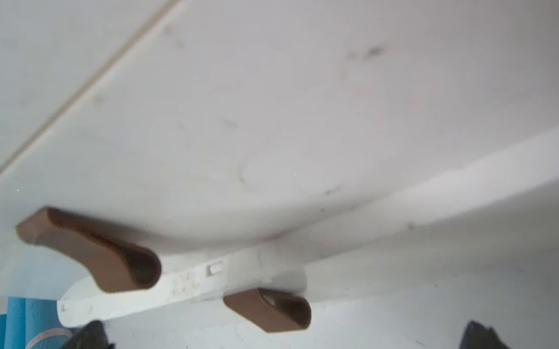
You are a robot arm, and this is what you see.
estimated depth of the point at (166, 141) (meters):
0.064
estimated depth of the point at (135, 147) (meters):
0.065
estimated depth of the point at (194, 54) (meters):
0.048
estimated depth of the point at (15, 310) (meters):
0.360
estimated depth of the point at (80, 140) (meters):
0.063
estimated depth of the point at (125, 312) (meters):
0.153
